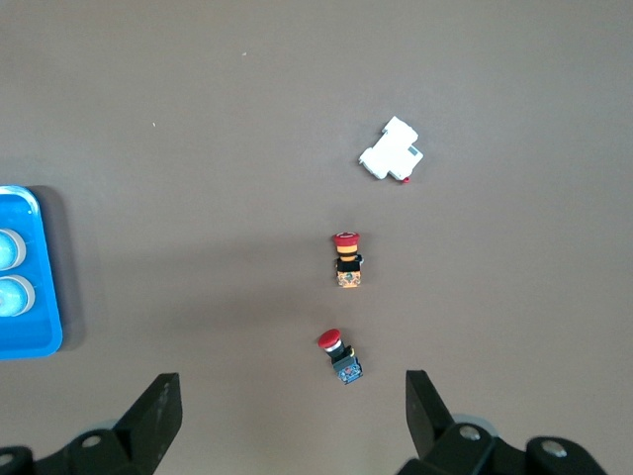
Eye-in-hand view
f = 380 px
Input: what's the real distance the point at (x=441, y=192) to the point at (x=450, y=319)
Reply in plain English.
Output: Just about 19cm.
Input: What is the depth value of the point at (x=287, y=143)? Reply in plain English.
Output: Depth: 56cm.
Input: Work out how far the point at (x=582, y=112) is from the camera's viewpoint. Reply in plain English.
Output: 54cm or so.
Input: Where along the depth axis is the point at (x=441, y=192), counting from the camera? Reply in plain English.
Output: 56cm or so.
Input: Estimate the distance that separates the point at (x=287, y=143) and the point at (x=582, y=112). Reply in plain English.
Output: About 42cm, straight-line.
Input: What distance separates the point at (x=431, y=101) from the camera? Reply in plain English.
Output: 54cm.
